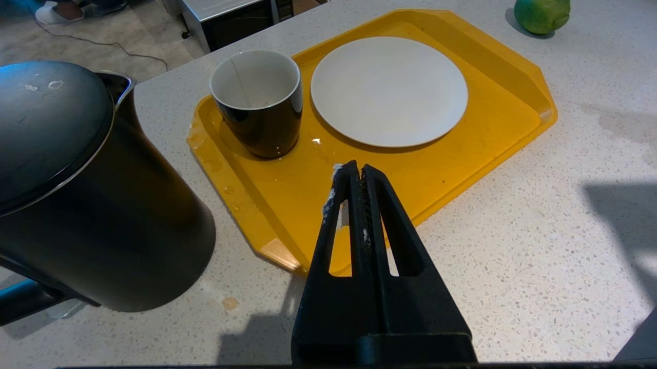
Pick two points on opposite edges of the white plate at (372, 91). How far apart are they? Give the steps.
Real size ≈ 20.5 cm
Edges: (311, 91), (467, 91)
Apparent size = 467 - 311 = 156 px
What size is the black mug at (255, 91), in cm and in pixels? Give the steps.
Real size ≈ 11.5 cm
Edges: (252, 50), (262, 157)
Apparent size = √((262 - 252)² + (157 - 50)²) = 107 px
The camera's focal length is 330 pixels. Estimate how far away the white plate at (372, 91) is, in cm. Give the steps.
Depth = focal length × real size / apparent size = 330 × 20.5 / 156 = 43.4 cm
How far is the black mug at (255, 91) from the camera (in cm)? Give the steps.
Depth = focal length × real size / apparent size = 330 × 11.5 / 107 = 35.5 cm
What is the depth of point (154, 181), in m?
0.25
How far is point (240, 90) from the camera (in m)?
0.38
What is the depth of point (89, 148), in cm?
18.4
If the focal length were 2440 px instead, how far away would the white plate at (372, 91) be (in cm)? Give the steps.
Depth = focal length × real size / apparent size = 2440 × 20.5 / 156 = 320.6 cm
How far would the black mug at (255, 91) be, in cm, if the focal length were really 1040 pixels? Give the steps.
Depth = focal length × real size / apparent size = 1040 × 11.5 / 107 = 111.8 cm
